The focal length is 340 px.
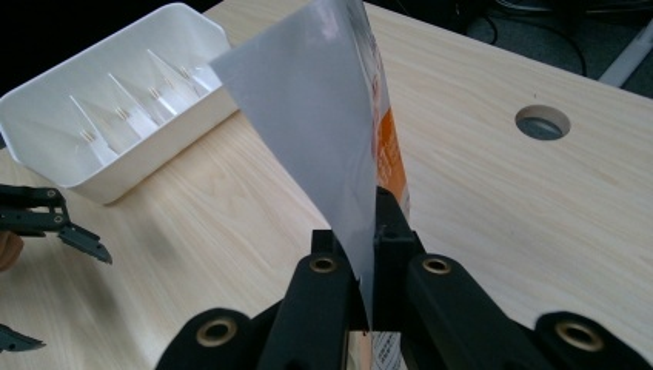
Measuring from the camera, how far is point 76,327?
0.299 metres

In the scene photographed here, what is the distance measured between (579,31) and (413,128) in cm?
154.4

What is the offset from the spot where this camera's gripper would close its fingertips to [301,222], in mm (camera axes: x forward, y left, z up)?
(206, 32, -29)

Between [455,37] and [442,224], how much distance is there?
0.899 feet

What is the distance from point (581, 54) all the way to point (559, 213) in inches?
56.12

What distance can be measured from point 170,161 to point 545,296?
39.4 cm

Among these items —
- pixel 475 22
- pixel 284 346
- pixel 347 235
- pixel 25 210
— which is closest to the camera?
pixel 284 346

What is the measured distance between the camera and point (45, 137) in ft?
1.280

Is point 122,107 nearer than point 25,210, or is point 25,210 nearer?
point 25,210

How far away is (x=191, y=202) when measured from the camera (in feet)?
1.164

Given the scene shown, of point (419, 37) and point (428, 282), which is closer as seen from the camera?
point (428, 282)

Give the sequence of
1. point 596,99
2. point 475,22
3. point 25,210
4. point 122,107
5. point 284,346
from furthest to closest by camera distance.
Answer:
point 475,22, point 122,107, point 596,99, point 25,210, point 284,346

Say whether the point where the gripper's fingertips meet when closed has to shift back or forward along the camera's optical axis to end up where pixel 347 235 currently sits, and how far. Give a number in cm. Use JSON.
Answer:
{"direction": "back", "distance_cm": 3.9}

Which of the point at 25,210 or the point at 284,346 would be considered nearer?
the point at 284,346

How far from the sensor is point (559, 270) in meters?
0.255

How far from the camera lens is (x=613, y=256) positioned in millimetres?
254

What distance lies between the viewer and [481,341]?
0.164 ft

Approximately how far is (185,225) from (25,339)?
0.144m

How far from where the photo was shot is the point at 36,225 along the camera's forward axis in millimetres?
251

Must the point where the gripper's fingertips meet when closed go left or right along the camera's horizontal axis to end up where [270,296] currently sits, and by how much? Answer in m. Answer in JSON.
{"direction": "left", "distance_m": 0.056}

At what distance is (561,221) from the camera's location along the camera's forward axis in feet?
0.903

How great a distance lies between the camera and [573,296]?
243mm

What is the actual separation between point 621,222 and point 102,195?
480 millimetres

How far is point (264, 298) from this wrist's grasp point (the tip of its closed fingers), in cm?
20.3

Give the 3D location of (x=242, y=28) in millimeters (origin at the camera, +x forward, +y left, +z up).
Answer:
(534, 133, 250)

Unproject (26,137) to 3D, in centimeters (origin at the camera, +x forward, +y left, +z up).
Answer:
(35.9, 32.3, 5.0)

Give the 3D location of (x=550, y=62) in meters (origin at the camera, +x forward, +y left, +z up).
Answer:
(1.337, -0.904, 0.492)
